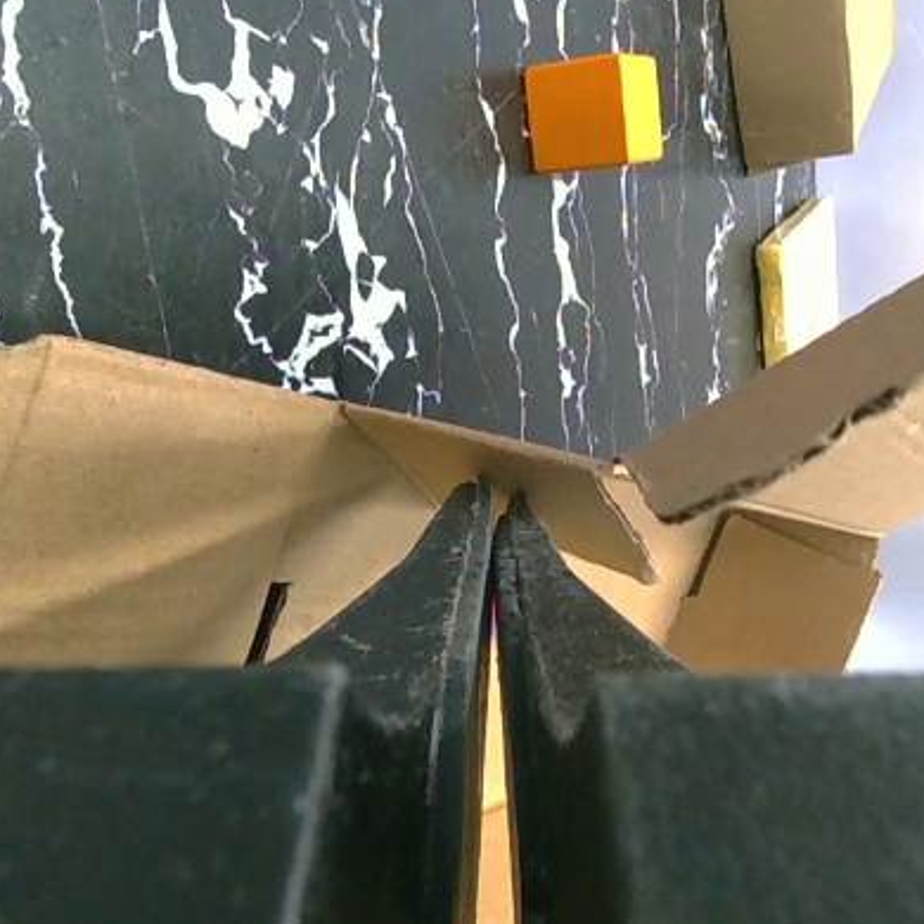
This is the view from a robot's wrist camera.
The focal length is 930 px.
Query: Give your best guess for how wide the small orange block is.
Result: 3.8 cm or so.
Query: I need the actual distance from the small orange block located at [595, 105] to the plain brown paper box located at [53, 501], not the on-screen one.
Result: Roughly 17.6 cm.
